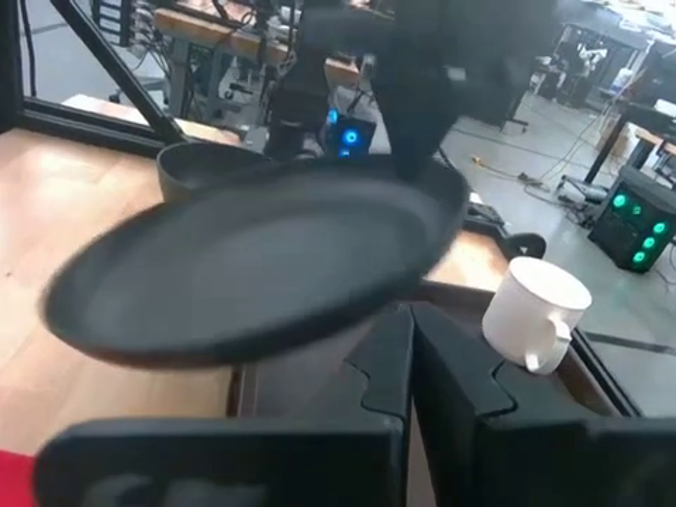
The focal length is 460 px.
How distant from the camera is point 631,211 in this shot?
3.489 m

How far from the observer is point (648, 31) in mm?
4145

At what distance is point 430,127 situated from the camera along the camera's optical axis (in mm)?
317

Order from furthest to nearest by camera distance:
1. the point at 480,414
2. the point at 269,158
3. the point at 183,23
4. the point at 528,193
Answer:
the point at 528,193 > the point at 183,23 > the point at 269,158 > the point at 480,414

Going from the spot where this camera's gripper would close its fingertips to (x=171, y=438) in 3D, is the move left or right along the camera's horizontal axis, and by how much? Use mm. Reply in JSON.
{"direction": "left", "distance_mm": 31}

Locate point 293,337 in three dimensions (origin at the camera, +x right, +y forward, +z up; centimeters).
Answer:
(-1.6, 17.3, -3.2)

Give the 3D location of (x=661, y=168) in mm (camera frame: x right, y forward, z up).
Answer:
(2618, 3477, 690)

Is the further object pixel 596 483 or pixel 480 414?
pixel 480 414

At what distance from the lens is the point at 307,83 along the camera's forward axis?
610mm

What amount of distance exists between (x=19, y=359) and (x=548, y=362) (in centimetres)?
44.8

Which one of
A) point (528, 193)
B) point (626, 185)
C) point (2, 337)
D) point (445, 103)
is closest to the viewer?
point (445, 103)

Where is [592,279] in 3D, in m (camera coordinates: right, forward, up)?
(1.875, 3.217, -0.192)

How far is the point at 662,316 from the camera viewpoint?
3013 mm

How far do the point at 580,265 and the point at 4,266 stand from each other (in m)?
3.688

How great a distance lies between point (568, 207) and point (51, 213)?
4842 millimetres

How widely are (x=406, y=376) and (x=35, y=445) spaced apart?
0.306 meters

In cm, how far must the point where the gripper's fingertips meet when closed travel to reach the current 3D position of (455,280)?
51.0

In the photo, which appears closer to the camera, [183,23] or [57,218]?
[57,218]

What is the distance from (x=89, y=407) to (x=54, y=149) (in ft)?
1.416

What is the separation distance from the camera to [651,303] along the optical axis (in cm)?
314.4

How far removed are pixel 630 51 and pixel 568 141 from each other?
103.3 centimetres

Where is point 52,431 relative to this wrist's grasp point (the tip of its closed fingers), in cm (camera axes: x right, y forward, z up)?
(-19.6, 18.8, -9.3)

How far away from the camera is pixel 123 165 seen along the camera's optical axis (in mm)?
626

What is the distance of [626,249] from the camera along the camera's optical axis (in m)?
3.494

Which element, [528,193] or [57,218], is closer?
[57,218]

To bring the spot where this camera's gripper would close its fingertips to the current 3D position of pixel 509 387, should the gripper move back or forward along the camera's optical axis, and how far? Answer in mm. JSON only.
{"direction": "back", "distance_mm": 44}

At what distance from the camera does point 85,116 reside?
68.2 cm
